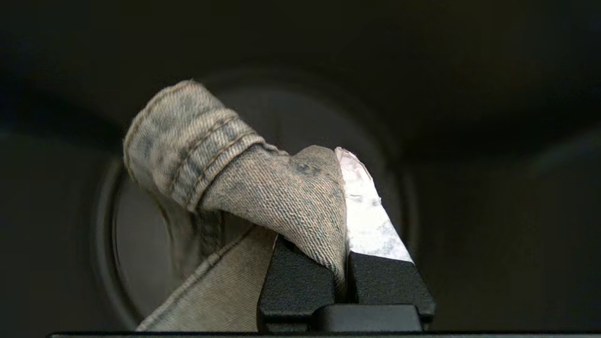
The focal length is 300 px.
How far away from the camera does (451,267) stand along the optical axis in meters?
0.621

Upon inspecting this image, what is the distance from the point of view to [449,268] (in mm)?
626

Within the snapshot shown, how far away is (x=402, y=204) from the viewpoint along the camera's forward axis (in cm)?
69.0
